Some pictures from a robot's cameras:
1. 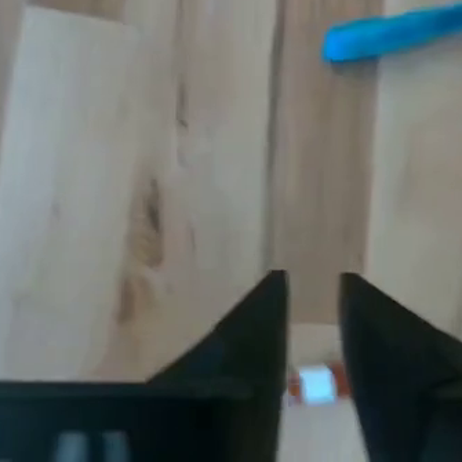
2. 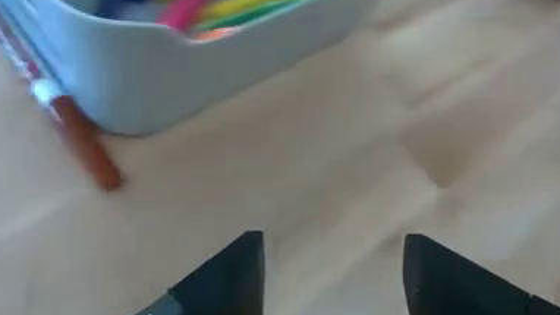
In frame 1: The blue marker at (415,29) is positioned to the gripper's right.
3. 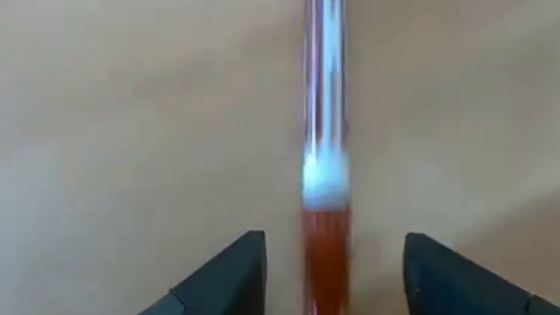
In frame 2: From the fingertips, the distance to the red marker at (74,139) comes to 14.6 centimeters.
